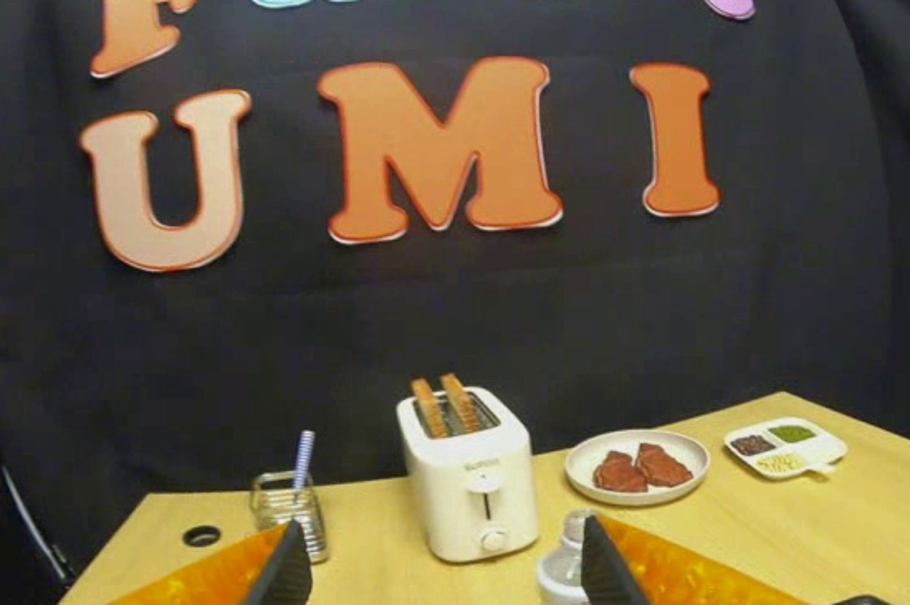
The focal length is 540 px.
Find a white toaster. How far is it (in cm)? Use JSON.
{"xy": [472, 468], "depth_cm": 50.1}
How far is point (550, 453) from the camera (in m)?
0.750
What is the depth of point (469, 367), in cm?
79.1
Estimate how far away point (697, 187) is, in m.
0.832
